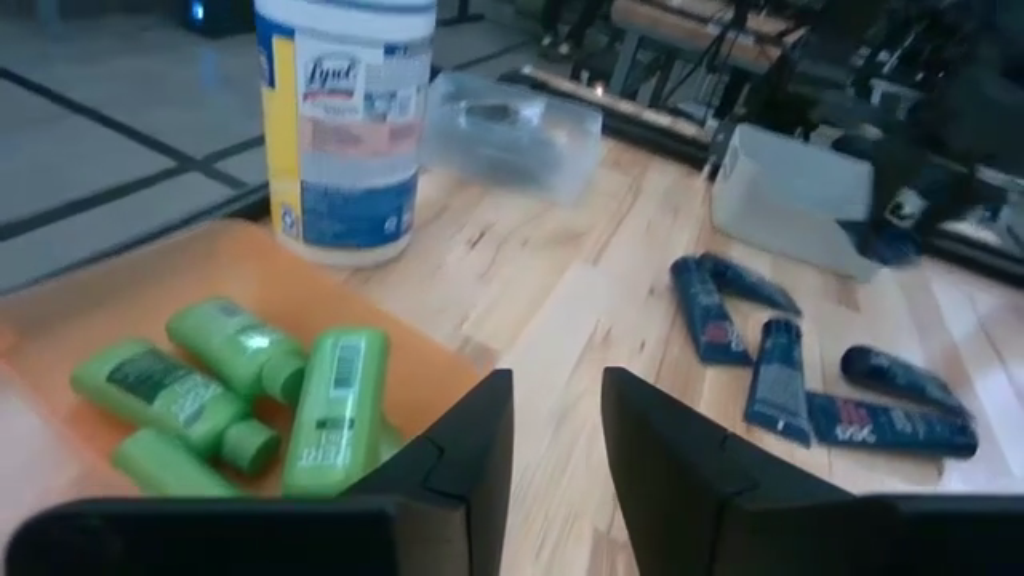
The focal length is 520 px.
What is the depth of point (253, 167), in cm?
219.1
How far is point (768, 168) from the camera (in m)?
0.631
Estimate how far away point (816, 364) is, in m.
0.418
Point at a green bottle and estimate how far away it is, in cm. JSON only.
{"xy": [136, 381], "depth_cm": 24.3}
